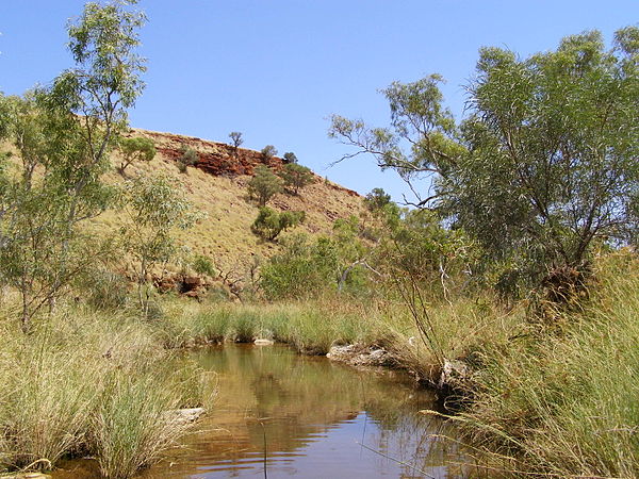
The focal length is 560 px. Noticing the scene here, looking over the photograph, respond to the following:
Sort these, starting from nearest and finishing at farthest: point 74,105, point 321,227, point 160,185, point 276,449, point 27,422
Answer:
point 27,422
point 276,449
point 74,105
point 160,185
point 321,227

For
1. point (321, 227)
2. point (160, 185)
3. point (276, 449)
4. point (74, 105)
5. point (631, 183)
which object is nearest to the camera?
point (276, 449)

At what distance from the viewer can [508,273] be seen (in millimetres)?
10289

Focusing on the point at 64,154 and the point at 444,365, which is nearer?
the point at 444,365

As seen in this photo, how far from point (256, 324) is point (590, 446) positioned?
60.7 feet

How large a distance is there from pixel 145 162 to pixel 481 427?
197 feet

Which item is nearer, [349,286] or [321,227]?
[349,286]

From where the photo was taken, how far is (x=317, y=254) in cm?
3478

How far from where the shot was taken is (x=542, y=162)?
9.68 meters

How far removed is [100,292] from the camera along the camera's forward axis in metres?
12.8

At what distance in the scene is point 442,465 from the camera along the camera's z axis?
5871 mm

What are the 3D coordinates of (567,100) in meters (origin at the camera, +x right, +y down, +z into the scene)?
(4.02, -2.25, 9.12)

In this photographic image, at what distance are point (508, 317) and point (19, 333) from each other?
737cm

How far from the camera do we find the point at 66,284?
10562 millimetres

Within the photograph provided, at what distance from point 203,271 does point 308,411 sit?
33612 mm

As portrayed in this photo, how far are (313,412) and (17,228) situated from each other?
583 cm

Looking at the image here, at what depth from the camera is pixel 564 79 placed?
31.2 ft

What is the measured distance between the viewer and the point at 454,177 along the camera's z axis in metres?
10.8

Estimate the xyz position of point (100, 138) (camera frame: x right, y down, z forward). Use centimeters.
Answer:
(-519, -239, 1335)

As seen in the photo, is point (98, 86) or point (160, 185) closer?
point (98, 86)

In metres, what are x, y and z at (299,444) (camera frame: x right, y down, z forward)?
(-0.25, 2.56, 7.04)

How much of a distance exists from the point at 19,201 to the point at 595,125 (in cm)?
970

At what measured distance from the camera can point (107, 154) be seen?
1332cm
